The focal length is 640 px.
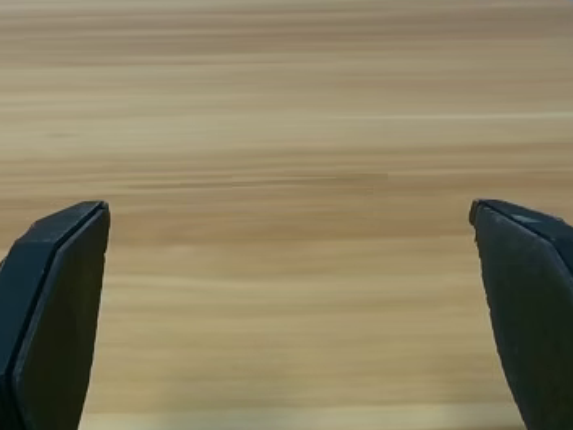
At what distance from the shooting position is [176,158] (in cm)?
27.2

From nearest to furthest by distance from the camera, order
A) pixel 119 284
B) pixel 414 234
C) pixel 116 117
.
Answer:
pixel 119 284
pixel 414 234
pixel 116 117

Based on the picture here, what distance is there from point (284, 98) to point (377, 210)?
0.097 meters

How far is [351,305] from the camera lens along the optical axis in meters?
0.210

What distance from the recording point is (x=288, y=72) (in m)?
0.344

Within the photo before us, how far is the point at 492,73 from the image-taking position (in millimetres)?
354

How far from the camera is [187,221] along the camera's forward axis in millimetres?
238

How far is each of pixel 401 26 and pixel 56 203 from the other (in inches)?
10.12

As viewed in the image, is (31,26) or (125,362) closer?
(125,362)

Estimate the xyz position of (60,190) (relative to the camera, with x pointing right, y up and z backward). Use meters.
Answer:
(-0.090, 0.010, -0.249)

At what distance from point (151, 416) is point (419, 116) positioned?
20.0 centimetres

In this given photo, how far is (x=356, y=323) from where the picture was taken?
20.3 centimetres

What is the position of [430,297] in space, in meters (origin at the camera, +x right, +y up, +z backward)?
(0.047, -0.027, -0.215)

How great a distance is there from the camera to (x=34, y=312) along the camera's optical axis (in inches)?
3.45

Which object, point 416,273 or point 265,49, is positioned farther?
point 265,49

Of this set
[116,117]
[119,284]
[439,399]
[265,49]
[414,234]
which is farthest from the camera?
[265,49]

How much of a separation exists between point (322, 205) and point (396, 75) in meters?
0.128

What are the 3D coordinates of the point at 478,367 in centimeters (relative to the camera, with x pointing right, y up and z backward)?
(5.6, -4.5, -19.3)

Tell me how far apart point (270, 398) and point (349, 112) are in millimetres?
170

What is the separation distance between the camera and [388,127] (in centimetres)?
30.1

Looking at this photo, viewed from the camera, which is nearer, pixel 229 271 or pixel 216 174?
pixel 229 271

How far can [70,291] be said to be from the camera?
0.100 meters

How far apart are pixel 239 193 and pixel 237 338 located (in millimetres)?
74
